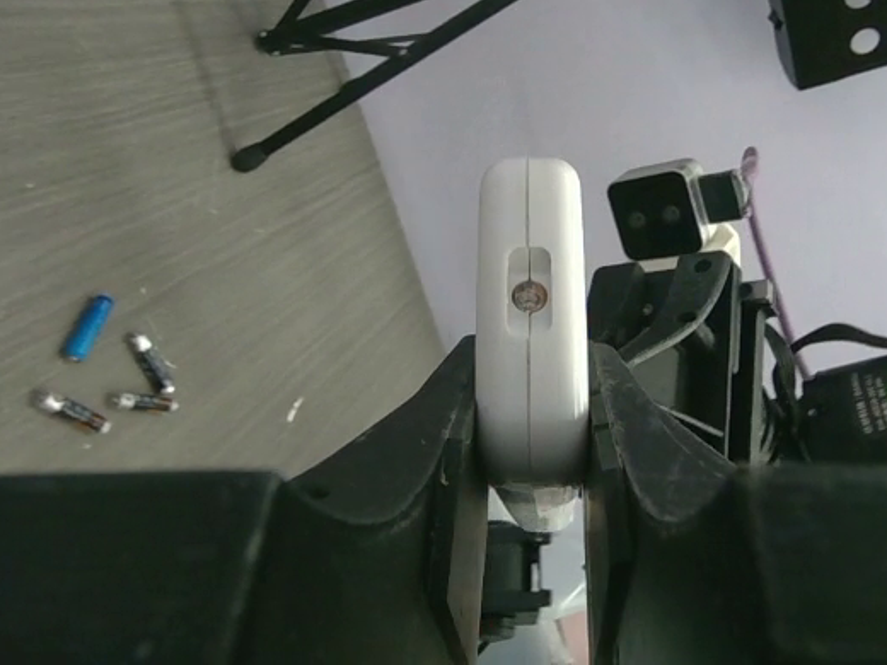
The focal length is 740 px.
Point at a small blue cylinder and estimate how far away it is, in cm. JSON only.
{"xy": [94, 316], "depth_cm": 42.5}
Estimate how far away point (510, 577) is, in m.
0.594
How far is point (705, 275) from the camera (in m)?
0.301
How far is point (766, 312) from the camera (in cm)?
31.4
